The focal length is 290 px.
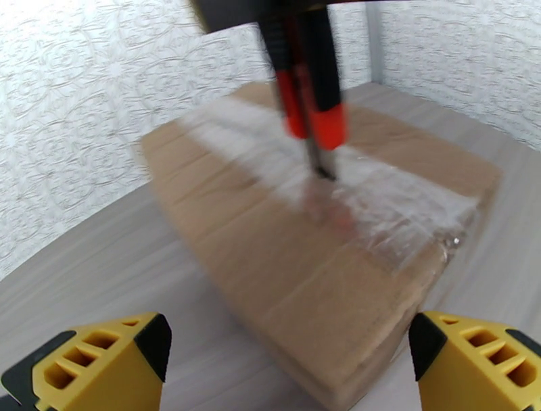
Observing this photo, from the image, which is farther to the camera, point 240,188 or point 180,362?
point 180,362

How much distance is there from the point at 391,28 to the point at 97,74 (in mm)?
661

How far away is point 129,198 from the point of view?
1.483 ft

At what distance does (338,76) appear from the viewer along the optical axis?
3.86 inches

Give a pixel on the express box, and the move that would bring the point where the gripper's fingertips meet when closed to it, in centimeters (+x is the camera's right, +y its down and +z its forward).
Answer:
(270,271), offset (-0.7, -2.1, 1.3)

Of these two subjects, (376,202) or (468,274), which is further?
(468,274)

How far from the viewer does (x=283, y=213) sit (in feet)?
0.407

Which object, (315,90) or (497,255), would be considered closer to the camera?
(315,90)

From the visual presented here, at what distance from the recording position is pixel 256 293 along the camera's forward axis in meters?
0.098

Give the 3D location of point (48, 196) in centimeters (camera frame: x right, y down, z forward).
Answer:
(-44.1, 0.1, 38.5)

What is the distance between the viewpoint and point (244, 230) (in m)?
0.122

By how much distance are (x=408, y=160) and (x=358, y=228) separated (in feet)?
0.174

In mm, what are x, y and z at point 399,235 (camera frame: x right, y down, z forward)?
(45, 15, 104)

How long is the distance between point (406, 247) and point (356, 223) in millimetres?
23

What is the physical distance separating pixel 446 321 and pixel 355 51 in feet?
2.317

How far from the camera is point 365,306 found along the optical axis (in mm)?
86

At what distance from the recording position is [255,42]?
498 millimetres

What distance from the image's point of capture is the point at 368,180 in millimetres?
129

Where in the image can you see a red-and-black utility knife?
(312, 101)
